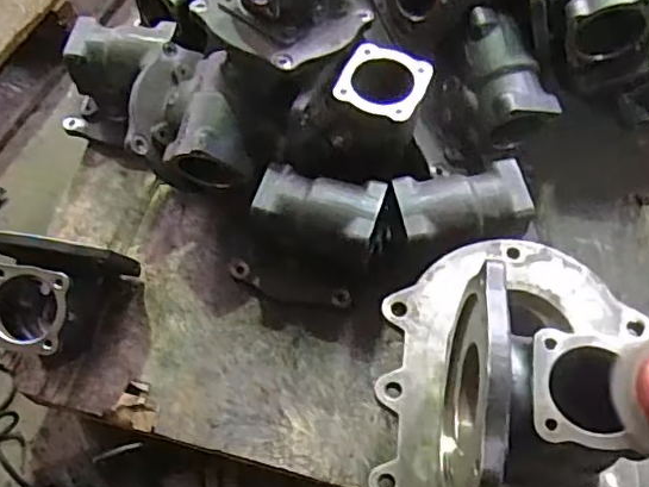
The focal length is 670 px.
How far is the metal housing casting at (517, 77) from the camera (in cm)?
68.5
